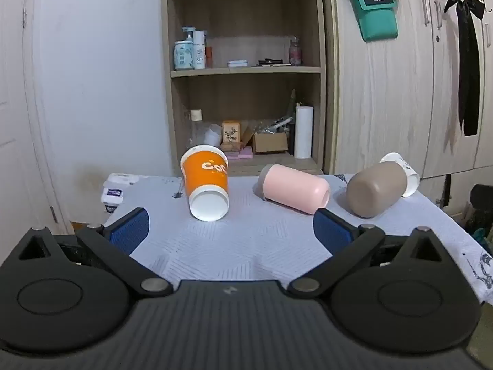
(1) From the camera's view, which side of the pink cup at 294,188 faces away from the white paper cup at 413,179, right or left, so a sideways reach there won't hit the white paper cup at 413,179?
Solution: left
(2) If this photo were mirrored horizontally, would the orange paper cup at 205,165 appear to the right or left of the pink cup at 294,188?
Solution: right
